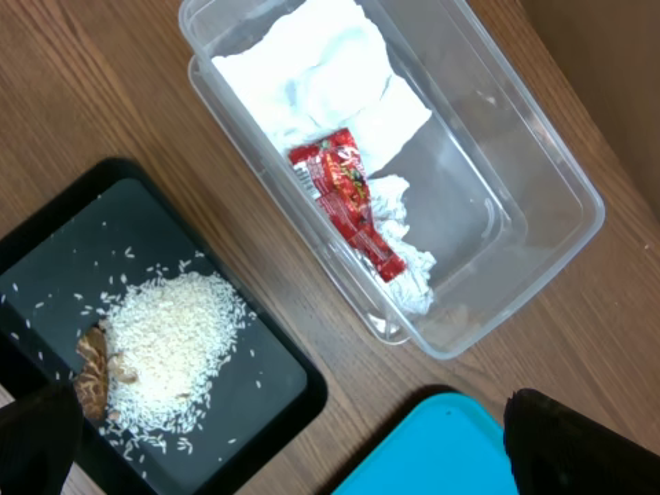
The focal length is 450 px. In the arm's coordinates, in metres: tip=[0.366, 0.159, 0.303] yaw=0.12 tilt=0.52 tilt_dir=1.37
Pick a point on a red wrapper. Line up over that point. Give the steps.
Red wrapper: at (326, 162)
Going straight down, the gripper lands at: (232, 300)
Error right in the picture ≈ 0.075 m
Error up in the picture ≈ 0.118 m
Picture right, in the arm's axes = (cos(yaw), sin(yaw)) = (cos(0.12), sin(0.12)) = (0.993, 0.120)
Picture up, in the arm's axes = (-sin(yaw), cos(yaw)) = (-0.120, 0.993)
Move = error right · picture right + error up · picture up = 0.075 · (0.993, 0.120) + 0.118 · (-0.120, 0.993) = (0.060, 0.126) m
Target = tip + move = (0.366, 0.159) + (0.060, 0.126) = (0.426, 0.285) m
Length of the move = √(0.060² + 0.126²) = 0.140 m
Lined up already (within 0.02 m)? 0.140 ≥ 0.02, so no
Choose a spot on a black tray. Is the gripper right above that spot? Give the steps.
Black tray: at (61, 256)
Going straight down, the gripper lands at: (232, 300)
Error right in the picture ≈ -0.145 m
Error up in the picture ≈ 0.037 m
Picture right, in the arm's axes = (cos(yaw), sin(yaw)) = (cos(0.12), sin(0.12)) = (0.993, 0.120)
Picture up, in the arm's axes = (-sin(yaw), cos(yaw)) = (-0.120, 0.993)
Move = error right · picture right + error up · picture up = -0.145 · (0.993, 0.120) + 0.037 · (-0.120, 0.993) = (-0.148, 0.019) m
Target = tip + move = (0.366, 0.159) + (-0.148, 0.019) = (0.218, 0.178) m
Length of the move = √((-0.148)² + 0.019²) = 0.149 m
Lined up (within 0.02 m)? 0.149 ≥ 0.02, so no
